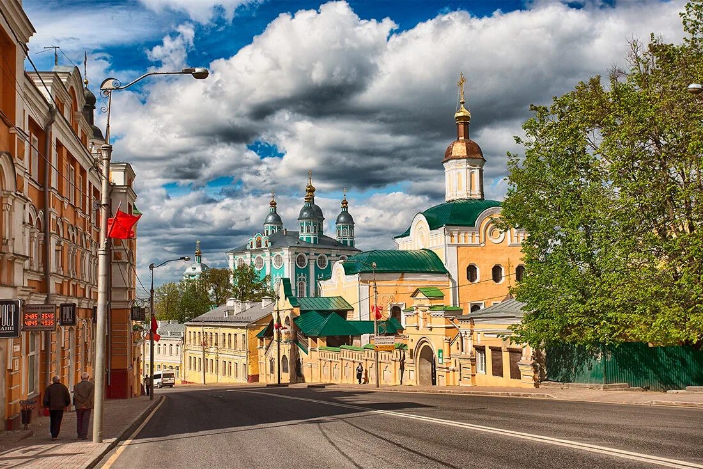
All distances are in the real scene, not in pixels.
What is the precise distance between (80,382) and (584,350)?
19.5 metres

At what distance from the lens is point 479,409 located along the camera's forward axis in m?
18.8

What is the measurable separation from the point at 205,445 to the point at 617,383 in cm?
1842

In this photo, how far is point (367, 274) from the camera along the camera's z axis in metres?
61.6

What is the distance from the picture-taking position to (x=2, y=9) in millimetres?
15711

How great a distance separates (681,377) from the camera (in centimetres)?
2622

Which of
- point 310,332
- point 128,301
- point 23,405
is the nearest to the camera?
point 23,405

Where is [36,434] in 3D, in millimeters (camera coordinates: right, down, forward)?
(-7065, 4481, 16000)

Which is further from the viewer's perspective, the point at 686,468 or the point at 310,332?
the point at 310,332

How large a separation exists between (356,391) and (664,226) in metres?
16.5

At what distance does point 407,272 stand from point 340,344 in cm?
1041

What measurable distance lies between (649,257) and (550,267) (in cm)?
434

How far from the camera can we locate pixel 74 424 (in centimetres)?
1808

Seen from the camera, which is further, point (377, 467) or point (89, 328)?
point (89, 328)

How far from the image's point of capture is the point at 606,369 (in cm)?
2694

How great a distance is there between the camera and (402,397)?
26109 millimetres

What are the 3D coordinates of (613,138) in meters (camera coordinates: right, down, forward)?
(9.14, -3.35, 24.94)

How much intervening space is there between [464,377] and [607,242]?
37.8 ft

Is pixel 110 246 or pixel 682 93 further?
pixel 110 246

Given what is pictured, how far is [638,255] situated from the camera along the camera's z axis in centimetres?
2438

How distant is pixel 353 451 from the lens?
11.7m

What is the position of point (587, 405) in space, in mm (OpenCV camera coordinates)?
(6414, 4648, 19453)

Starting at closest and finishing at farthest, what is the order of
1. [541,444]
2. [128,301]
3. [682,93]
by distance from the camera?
[541,444], [682,93], [128,301]
